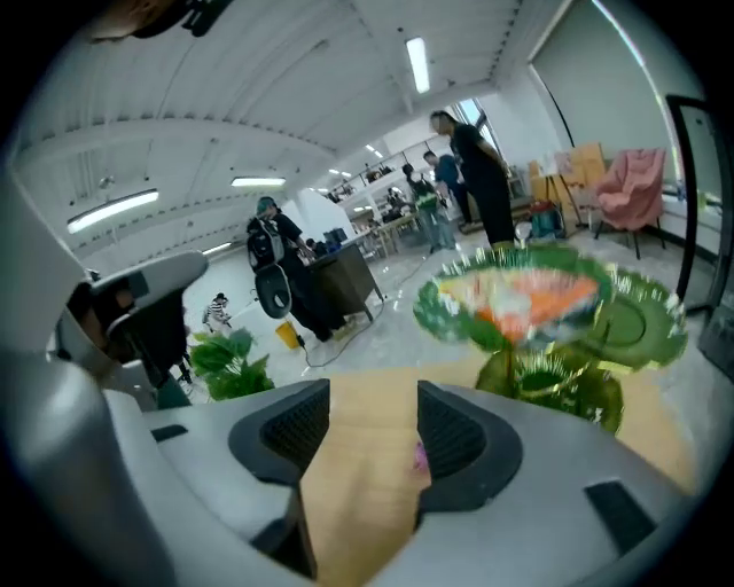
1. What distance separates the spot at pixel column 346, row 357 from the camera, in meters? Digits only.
1.354
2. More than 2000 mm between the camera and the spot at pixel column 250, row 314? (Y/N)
Y
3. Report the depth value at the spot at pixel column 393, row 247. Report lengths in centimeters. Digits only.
414.5
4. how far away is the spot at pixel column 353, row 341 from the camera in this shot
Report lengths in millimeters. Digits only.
1506
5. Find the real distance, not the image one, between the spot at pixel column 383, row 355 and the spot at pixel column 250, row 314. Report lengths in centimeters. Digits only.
286.4
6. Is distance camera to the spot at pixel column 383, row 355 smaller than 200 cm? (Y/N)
Y
